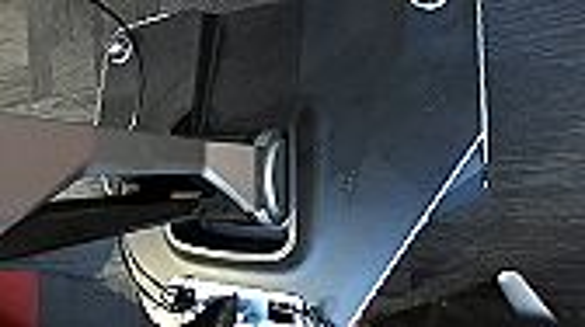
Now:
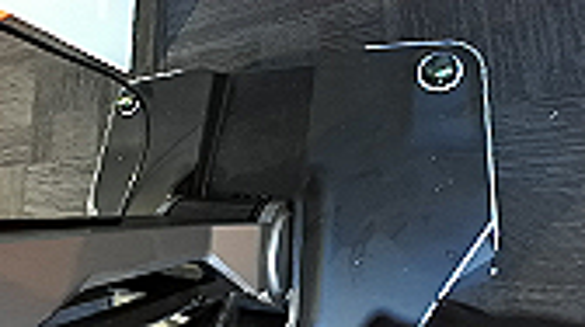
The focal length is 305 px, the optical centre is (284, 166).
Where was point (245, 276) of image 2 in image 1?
[242, 192]
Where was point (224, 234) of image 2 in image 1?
[219, 150]
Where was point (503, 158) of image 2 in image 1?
[500, 89]
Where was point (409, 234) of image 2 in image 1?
[401, 153]
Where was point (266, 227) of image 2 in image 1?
[261, 150]
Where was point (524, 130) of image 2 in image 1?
[522, 58]
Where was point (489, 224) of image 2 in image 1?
[478, 136]
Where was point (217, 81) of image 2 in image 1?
[207, 22]
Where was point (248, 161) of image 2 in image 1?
[243, 100]
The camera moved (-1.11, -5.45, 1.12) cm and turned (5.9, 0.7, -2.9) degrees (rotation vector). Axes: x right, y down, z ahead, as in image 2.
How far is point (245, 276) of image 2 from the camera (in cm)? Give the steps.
Match in image 1: (242, 192)
Lens distortion: small
Without the rotation = (242, 192) rotated by (-5.9, -0.7, 2.9) degrees = (235, 222)
Parallax in y = 222 - 276 = -54 px
Pixels from centre = 222 - 166 = 56 px
Depth = (focal length · move down - pixels from centre · move ahead) / parallax = (305 · (-5.45) - 56 · 1.12) / (-54) = (-1662.25 - 62.72) / (-54) = -1724.97 / (-54) = 31.9 cm
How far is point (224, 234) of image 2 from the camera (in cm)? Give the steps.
Match in image 1: (219, 150)
Lens distortion: small
Without the rotation = (219, 150) rotated by (-5.9, -0.7, 2.9) degrees = (215, 178)
Parallax in y = 178 - 234 = -56 px
Pixels from centre = 178 - 166 = 12 px
Depth = (focal length · move down - pixels from centre · move ahead) / parallax = (305 · (-5.45) - 12 · 1.12) / (-56) = (-1662.25 - 13.44) / (-56) = -1675.69 / (-56) = 29.9 cm
